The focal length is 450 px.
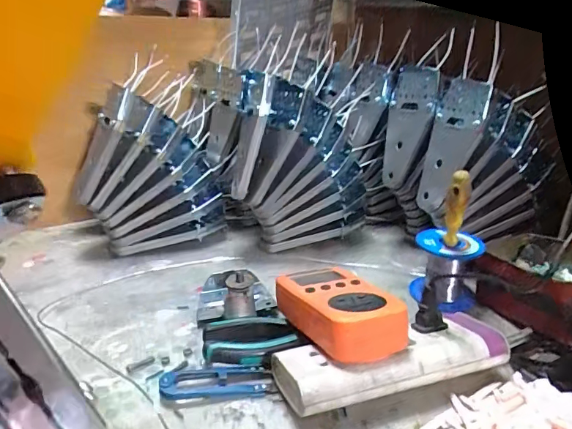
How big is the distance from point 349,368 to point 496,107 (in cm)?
30.2

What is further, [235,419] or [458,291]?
[458,291]

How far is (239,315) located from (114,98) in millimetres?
313

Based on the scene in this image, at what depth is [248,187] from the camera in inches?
20.27

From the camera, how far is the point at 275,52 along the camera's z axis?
565 millimetres

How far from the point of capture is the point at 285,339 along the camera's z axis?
0.366m

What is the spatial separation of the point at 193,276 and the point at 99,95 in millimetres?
259

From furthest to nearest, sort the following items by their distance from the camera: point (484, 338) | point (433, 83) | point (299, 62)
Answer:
point (299, 62), point (433, 83), point (484, 338)

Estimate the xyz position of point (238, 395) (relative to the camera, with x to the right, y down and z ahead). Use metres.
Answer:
(-0.035, 0.134, 0.335)

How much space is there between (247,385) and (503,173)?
0.338 metres

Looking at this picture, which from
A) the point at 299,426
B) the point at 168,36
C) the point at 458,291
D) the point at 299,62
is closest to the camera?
the point at 299,426

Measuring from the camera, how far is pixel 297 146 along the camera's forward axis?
49.3 cm

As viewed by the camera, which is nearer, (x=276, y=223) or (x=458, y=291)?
(x=458, y=291)

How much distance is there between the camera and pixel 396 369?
31.5cm

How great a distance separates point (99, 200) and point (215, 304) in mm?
194

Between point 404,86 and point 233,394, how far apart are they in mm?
399

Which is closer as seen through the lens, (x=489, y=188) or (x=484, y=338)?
(x=484, y=338)

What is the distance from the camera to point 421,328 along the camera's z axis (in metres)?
0.360

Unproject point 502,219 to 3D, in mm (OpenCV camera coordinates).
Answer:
(240, 5, 500)

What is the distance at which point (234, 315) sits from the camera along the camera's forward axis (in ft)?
1.308

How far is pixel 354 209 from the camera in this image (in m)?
0.565

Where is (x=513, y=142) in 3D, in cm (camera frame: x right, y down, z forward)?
(23.3, -7.4, 46.3)

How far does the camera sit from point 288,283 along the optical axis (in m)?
0.390
